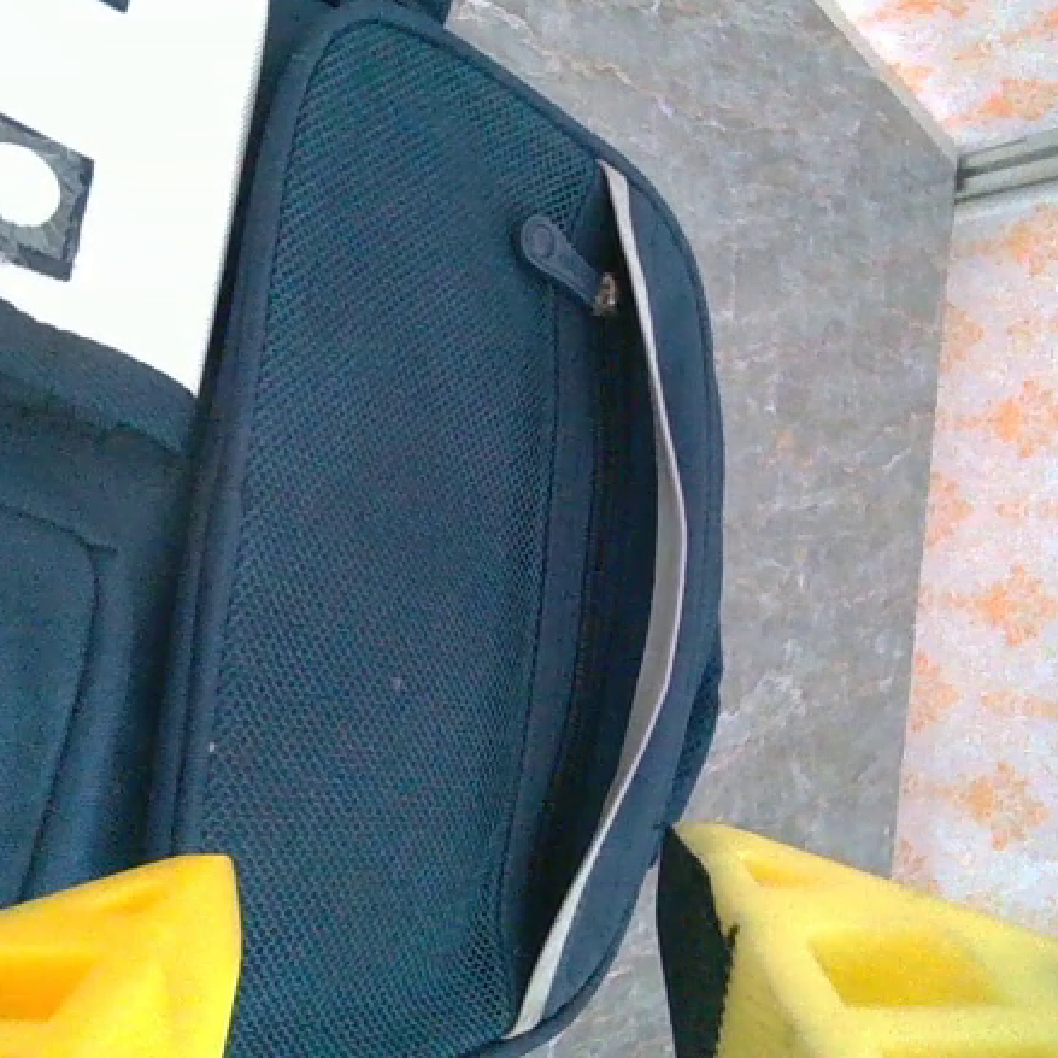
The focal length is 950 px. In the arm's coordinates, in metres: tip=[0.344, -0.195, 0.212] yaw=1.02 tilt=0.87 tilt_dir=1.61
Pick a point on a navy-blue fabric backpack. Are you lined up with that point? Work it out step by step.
Navy-blue fabric backpack: pixel (353, 618)
Going straight down, the gripper lands at: (75, 733)
Error right in the image ≈ 0.059 m
Error up in the image ≈ 0.014 m
Image right, in the arm's axes = (cos(yaw), sin(yaw)) = (cos(1.02), sin(1.02)) = (0.523, 0.852)
Image up, in the arm's axes = (-sin(yaw), cos(yaw)) = (-0.852, 0.523)
Move = error right × image right + error up × image up = 0.059 × (0.523, 0.852) + 0.014 × (-0.852, 0.523) = (0.019, 0.058) m
Target = tip + move = (0.344, -0.195) + (0.019, 0.058) = (0.363, -0.137) m
Length of the move = √(0.019² + 0.058²) = 0.061 m
Lined up (within 0.02 m)? 0.061 ≥ 0.02, so no
